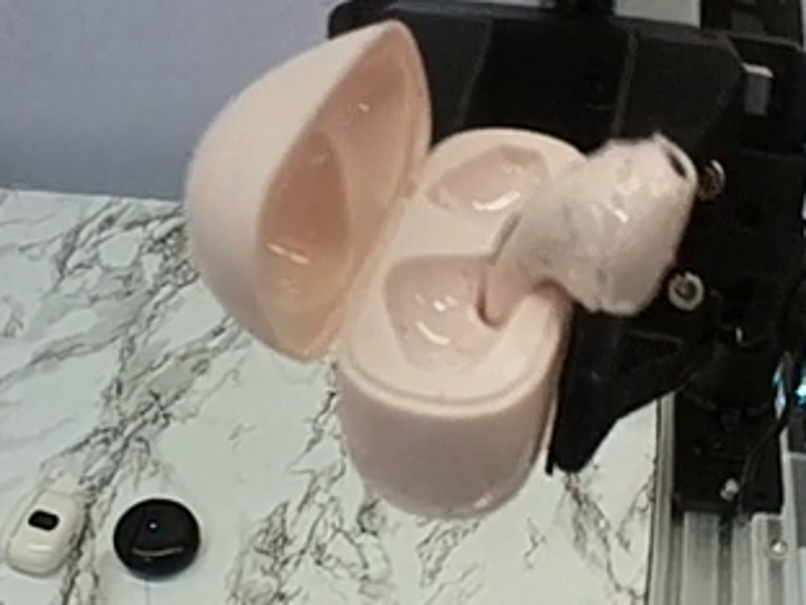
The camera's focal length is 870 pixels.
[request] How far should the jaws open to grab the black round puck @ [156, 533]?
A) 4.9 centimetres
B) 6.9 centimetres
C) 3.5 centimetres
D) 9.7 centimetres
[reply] A
